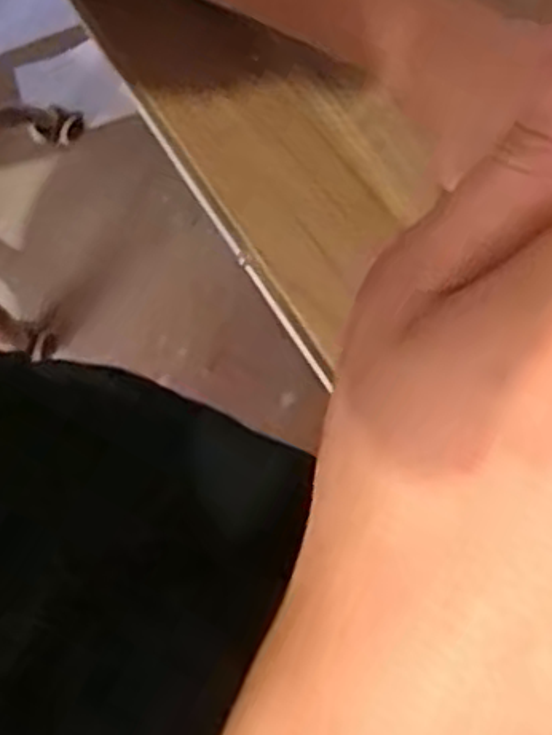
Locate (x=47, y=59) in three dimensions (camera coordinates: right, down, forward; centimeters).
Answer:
(-34.1, -45.8, 129.1)

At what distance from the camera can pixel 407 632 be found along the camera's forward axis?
0.147 meters

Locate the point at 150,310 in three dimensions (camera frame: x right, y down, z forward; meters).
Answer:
(-0.161, -0.078, 1.169)

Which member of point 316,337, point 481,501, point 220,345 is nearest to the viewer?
point 481,501

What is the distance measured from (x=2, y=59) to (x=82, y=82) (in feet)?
0.395

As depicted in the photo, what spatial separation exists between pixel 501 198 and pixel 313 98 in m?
0.276

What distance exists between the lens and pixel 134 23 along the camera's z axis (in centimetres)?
41.0

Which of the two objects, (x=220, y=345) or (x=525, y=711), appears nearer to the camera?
(x=525, y=711)

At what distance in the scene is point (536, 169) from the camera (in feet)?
0.451

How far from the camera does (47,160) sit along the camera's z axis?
119.9 cm

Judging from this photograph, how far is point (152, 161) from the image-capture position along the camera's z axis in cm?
117.8

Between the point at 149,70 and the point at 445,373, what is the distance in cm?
31.7

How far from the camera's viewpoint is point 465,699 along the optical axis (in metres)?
0.145

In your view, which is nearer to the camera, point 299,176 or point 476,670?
point 476,670

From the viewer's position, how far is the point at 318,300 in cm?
36.7

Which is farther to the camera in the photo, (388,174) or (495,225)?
(388,174)

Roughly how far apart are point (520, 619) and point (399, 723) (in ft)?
0.094

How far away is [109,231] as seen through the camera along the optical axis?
118.8 centimetres

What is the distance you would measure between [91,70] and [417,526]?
1.319 m

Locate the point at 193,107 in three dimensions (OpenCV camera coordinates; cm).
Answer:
(-3.8, -12.0, 40.0)

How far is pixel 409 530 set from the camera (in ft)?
0.466

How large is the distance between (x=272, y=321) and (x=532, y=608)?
1009 millimetres

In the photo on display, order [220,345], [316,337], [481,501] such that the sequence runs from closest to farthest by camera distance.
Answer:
[481,501] < [316,337] < [220,345]
